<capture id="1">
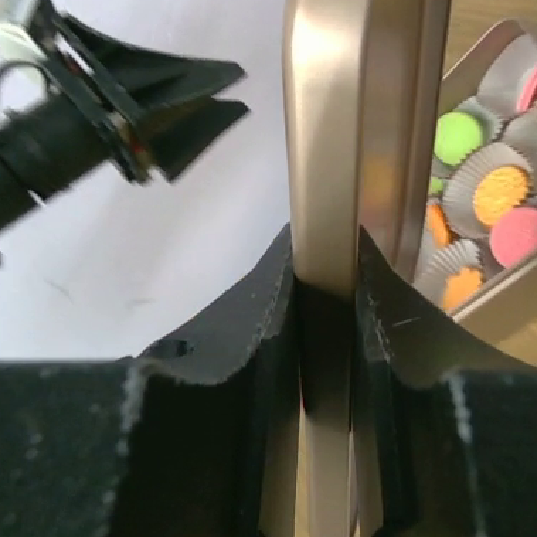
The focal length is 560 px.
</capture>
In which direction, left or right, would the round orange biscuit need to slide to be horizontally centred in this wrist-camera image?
left
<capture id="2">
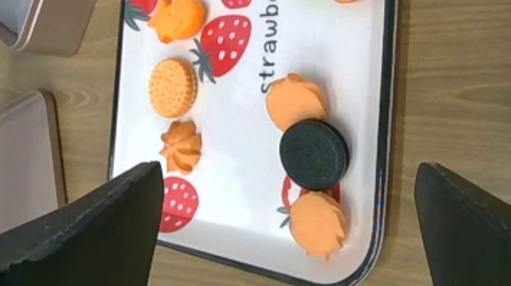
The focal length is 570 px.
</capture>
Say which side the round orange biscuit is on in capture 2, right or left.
left
